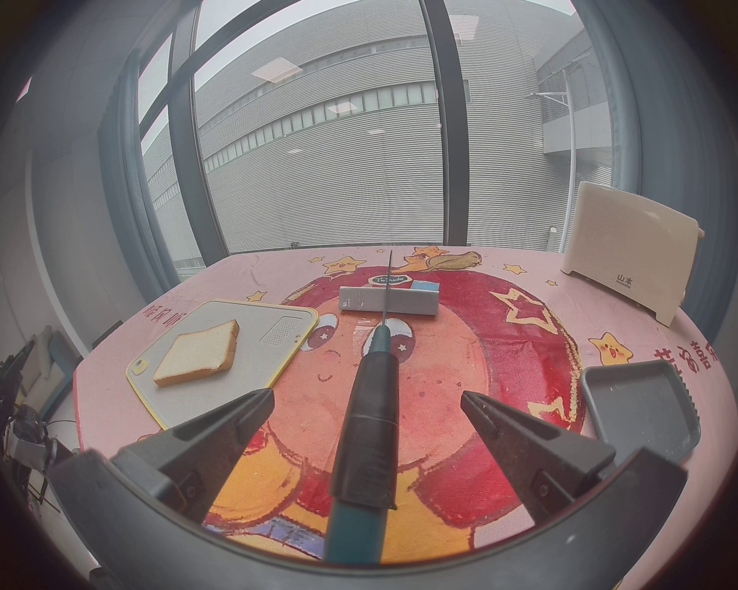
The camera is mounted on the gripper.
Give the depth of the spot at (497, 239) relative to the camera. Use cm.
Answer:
About 69.1cm from the camera.
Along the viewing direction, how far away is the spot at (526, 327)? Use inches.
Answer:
About 7.0in from the camera.
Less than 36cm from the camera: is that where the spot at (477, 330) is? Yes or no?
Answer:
Yes
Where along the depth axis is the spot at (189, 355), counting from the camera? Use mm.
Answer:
170mm or so.
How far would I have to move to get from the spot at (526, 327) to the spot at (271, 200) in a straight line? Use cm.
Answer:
About 116.4cm apart.
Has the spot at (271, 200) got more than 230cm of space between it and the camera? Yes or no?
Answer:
No
